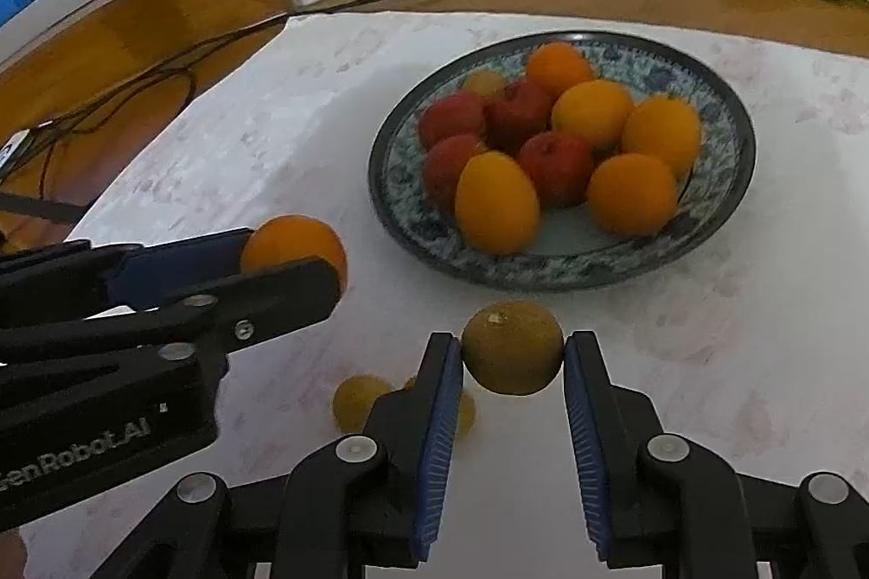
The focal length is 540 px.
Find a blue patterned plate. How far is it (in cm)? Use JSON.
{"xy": [569, 257], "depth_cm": 20.4}
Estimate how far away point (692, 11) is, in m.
0.342
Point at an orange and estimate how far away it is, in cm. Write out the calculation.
Position in the image: (632, 194)
Edge pixels: (587, 195), (677, 195)
Size in the image = 677 - 587 = 90 px
Actual size: about 3.4 cm
Distance = focal length * actual size / size in the image = 540 * 3.4 / 90 = 20.4 cm
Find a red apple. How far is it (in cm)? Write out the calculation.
Position in the image: (559, 163)
Edge pixels: (542, 132), (581, 202)
Size in the image = sqrt((581 - 542)^2 + (202 - 132)^2) = 80 px
Actual size: about 3.2 cm
Distance = focal length * actual size / size in the image = 540 * 3.2 / 80 = 21.6 cm
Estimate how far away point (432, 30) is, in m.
0.374
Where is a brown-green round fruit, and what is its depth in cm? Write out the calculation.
Position in the image: (512, 342)
Edge pixels: (512, 302), (512, 395)
Size in the image = 395 - 302 = 93 px
Actual size: about 2.1 cm
Distance = focal length * actual size / size in the image = 540 * 2.1 / 93 = 12.2 cm
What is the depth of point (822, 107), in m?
0.247
